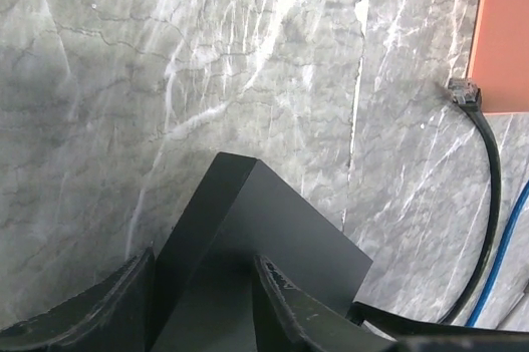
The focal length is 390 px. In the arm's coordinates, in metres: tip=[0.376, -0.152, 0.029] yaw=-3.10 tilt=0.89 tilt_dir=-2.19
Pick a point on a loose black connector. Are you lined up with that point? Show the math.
Loose black connector: pixel (464, 91)
Where the gripper would land, going straight down: (203, 262)
Gap right in the picture ~ 0.186 m
Gap up in the picture ~ 0.072 m
Picture right, in the arm's axes = (cos(yaw), sin(yaw)) = (cos(-3.10), sin(-3.10)) = (-0.999, -0.042)
Picture up, in the arm's axes = (-sin(yaw), cos(yaw)) = (0.042, -0.999)
Move = gap right * picture right + gap up * picture up = 0.186 * (-0.999, -0.042) + 0.072 * (0.042, -0.999) = (-0.183, -0.080) m
Goal = tip + move = (0.376, -0.152) + (-0.183, -0.080) = (0.193, -0.232) m
Distance to move = sqrt((-0.183)**2 + (-0.080)**2) = 0.200 m
Lined up (within 0.02 m)? 0.200 >= 0.02, so no
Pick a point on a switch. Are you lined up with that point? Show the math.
Switch: pixel (272, 234)
Where the gripper would land, going straight down: (203, 262)
Gap right in the picture ~ 0.025 m
Gap up in the picture ~ 0.010 m
Picture right, in the arm's axes = (cos(yaw), sin(yaw)) = (cos(-3.10), sin(-3.10)) = (-0.999, -0.042)
Picture up, in the arm's axes = (-sin(yaw), cos(yaw)) = (0.042, -0.999)
Move = gap right * picture right + gap up * picture up = 0.025 * (-0.999, -0.042) + 0.010 * (0.042, -0.999) = (-0.025, -0.011) m
Goal = tip + move = (0.376, -0.152) + (-0.025, -0.011) = (0.351, -0.163) m
Distance to move = sqrt((-0.025)**2 + (-0.011)**2) = 0.027 m
Lined up (within 0.02 m)? 0.027 >= 0.02, so no
